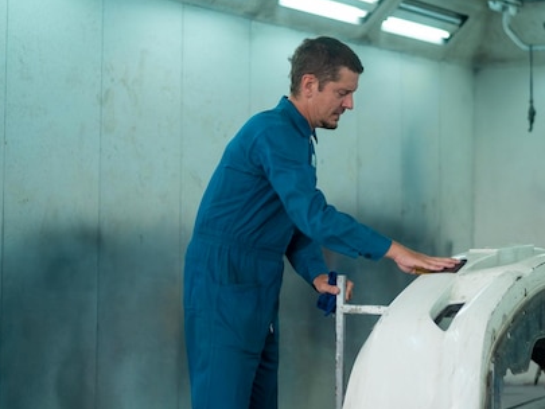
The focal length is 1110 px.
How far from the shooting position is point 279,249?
126 inches

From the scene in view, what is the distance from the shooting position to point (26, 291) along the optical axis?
13.0 ft

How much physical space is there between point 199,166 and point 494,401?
78.5 inches

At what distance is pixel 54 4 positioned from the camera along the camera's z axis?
409 cm

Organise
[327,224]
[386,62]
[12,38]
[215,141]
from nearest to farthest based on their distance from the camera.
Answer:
[327,224], [12,38], [215,141], [386,62]

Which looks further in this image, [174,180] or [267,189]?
[174,180]

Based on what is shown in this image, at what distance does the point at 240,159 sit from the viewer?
3128 millimetres

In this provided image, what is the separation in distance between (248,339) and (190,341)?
6.8 inches

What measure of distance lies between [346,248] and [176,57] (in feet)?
6.41

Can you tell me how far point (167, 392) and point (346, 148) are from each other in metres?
1.73

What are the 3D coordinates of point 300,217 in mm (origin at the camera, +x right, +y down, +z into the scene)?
(74, 33, 2903)

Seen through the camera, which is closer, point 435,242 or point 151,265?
point 151,265

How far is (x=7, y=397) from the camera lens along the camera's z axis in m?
3.91

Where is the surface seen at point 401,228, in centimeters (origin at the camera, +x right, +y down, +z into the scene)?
(72, 13, 616)

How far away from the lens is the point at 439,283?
301 centimetres

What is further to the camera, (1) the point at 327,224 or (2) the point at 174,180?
(2) the point at 174,180

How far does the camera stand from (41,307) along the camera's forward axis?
4.02 m

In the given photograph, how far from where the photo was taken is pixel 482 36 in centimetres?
681

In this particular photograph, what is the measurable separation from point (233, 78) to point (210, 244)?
76.3 inches

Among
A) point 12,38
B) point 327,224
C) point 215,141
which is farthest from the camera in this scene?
point 215,141

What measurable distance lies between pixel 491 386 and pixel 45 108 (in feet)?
6.76

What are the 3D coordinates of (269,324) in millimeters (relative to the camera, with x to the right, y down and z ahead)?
(-8, 346, 3185)

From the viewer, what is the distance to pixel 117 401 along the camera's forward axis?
14.3 feet
